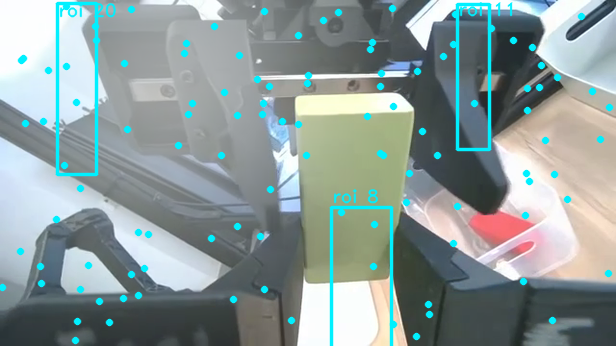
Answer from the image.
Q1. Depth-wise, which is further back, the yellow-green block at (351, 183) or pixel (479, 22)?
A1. pixel (479, 22)

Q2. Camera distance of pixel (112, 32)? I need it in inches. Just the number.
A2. 4.6

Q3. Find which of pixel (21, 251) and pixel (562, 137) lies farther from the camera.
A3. pixel (21, 251)

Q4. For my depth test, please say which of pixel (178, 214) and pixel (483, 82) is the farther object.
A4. pixel (178, 214)

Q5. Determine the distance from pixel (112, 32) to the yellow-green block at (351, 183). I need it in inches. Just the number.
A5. 4.3

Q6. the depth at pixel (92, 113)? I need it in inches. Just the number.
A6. 104.6

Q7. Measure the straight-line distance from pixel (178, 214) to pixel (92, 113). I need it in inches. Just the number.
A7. 109.8

